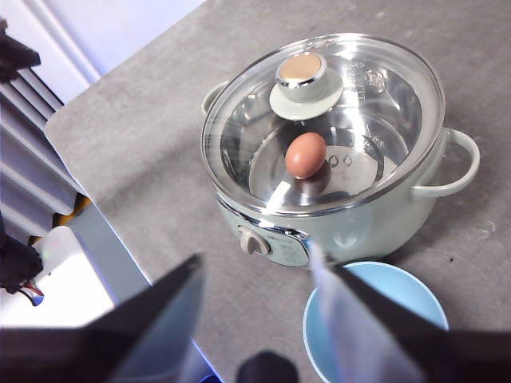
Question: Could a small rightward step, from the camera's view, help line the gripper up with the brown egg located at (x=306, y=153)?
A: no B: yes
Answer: B: yes

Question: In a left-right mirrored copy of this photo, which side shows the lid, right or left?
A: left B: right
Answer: A: left

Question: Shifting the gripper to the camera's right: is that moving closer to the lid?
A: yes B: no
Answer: A: yes

